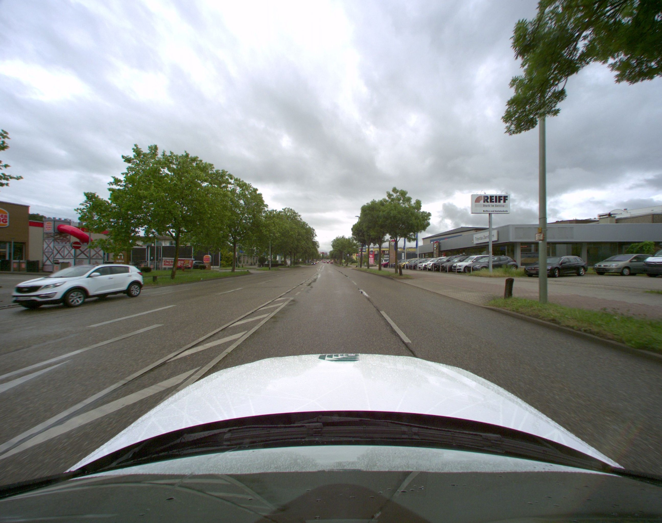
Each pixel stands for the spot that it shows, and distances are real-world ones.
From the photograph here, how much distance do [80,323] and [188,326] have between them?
10.9 ft

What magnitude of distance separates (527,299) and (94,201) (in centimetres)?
2627

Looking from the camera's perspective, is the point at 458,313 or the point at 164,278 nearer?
the point at 458,313

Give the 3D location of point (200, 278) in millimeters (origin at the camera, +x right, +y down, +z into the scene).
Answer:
(-12585, 1738, 23060)

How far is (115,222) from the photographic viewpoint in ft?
62.2

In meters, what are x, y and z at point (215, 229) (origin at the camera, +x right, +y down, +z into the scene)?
(-12.95, -3.20, 26.79)

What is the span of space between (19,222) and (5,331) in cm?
3098

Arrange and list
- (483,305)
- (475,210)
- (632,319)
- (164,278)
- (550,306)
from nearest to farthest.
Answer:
(632,319) → (550,306) → (483,305) → (475,210) → (164,278)

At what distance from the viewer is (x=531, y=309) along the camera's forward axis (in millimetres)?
6303

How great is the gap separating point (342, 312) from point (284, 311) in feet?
6.04

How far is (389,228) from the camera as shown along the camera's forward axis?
2074 cm

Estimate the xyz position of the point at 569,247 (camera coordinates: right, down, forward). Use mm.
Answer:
(25029, -1379, 26537)

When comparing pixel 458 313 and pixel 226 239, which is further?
pixel 226 239

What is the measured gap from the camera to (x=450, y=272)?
78.6 feet

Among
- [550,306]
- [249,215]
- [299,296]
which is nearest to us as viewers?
[550,306]

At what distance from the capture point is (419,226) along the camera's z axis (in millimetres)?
21282

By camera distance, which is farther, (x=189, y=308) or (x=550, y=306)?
(x=189, y=308)

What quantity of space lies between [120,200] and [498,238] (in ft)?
102

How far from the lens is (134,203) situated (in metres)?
19.8

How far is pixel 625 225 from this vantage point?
2160 centimetres

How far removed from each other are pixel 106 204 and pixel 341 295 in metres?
19.5

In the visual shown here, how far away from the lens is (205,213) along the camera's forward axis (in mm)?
18684

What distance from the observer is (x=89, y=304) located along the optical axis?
32.9 feet
